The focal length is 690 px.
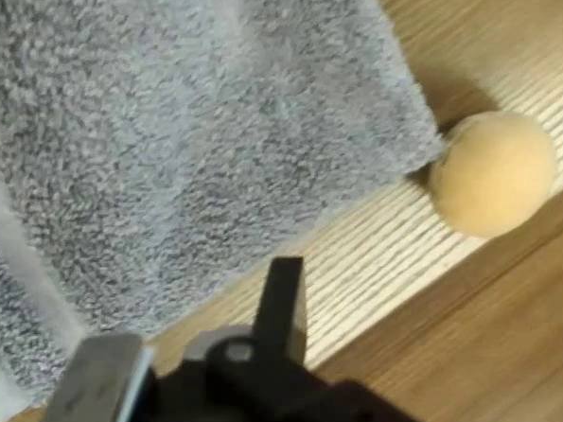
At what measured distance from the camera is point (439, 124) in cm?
25.7

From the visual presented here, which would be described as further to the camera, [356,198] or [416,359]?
[416,359]

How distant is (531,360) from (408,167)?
14.5 cm

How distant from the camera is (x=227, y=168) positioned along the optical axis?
224 mm

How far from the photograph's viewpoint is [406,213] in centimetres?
27.2

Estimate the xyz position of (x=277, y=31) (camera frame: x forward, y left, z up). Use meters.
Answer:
(0.211, 0.001, 0.054)

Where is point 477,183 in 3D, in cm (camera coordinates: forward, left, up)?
(24.6, -7.1, 1.0)

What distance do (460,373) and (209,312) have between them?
0.129 metres

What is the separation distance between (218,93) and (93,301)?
8.0cm

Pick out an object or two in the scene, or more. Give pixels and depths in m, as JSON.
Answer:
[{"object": "tan ball", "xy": [492, 175], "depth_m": 0.244}]

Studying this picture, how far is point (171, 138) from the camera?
21.4 centimetres

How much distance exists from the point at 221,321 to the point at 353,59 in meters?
0.113

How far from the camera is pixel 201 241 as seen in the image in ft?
0.764

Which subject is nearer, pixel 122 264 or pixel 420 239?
pixel 122 264

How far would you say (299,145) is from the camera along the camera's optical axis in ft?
0.749

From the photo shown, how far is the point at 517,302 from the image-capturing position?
311 mm

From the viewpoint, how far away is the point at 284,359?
0.116 meters

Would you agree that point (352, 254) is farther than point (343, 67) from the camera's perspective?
Yes
